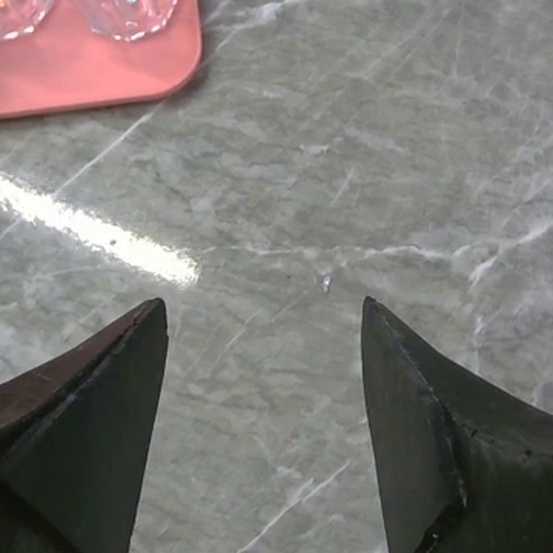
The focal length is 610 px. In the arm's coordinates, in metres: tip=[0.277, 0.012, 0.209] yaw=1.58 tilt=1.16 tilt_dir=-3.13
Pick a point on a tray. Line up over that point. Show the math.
Tray: at (63, 68)
Going straight down, the gripper lands at: (283, 372)
Error right in the image ~ -0.142 m
Error up in the image ~ 0.192 m
Image right, in the arm's axes = (cos(yaw), sin(yaw)) = (cos(1.58), sin(1.58)) = (-0.009, 1.000)
Image up, in the arm's axes = (-sin(yaw), cos(yaw)) = (-1.000, -0.009)
Move = error right * image right + error up * image up = -0.142 * (-0.009, 1.000) + 0.192 * (-1.000, -0.009) = (-0.191, -0.144) m
Goal = tip + move = (0.277, 0.012) + (-0.191, -0.144) = (0.086, -0.132) m
Distance to move = sqrt((-0.191)**2 + (-0.144)**2) = 0.239 m
Lined up before moving (within 0.02 m)? 0.239 >= 0.02, so no
